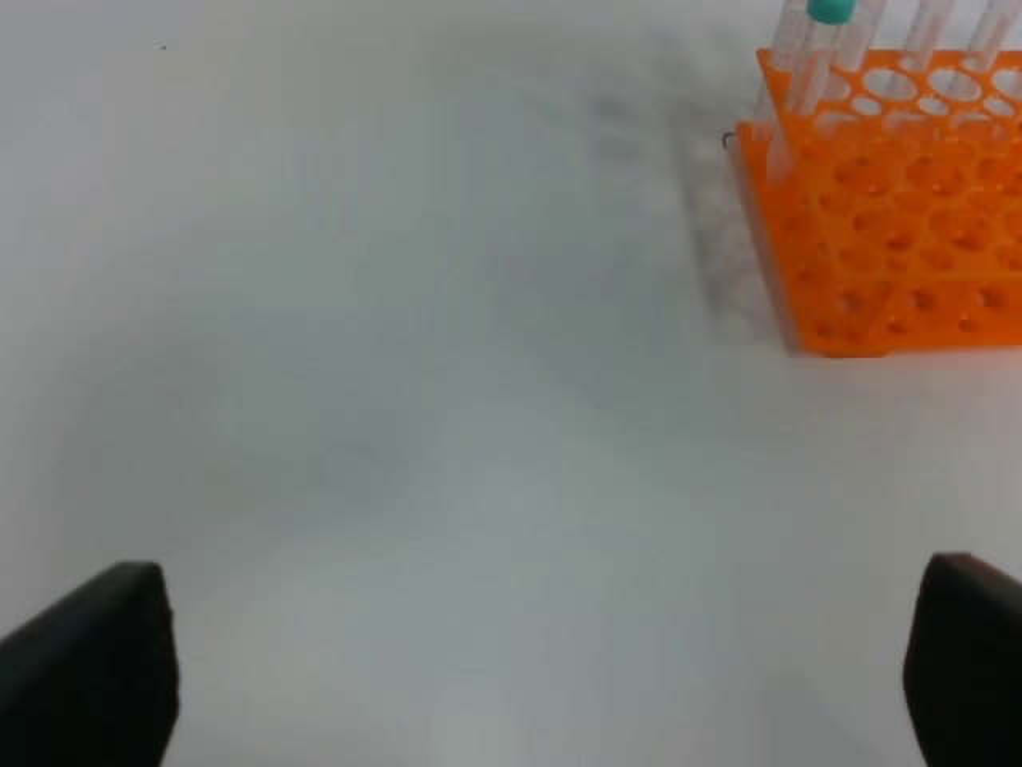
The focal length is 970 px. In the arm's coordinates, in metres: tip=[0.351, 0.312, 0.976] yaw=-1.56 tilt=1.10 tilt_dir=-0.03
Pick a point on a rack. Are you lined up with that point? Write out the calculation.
Rack: at (895, 224)
Where the gripper would land if it went straight down: below the image
Error right in the image ~ 0.117 m
Error up in the image ~ 0.170 m
Image right, in the arm's axes = (cos(yaw), sin(yaw)) = (cos(-1.56), sin(-1.56)) = (0.011, -1.000)
Image up, in the arm's axes = (-sin(yaw), cos(yaw)) = (1.000, 0.011)
Move = error right * image right + error up * image up = 0.117 * (0.011, -1.000) + 0.170 * (1.000, 0.011) = (0.171, -0.115) m
Goal = tip + move = (0.351, 0.312) + (0.171, -0.115) = (0.522, 0.197) m
Length of the move = sqrt(0.171**2 + (-0.115)**2) = 0.206 m
Lined up (within 0.02 m)? 0.206 >= 0.02, so no
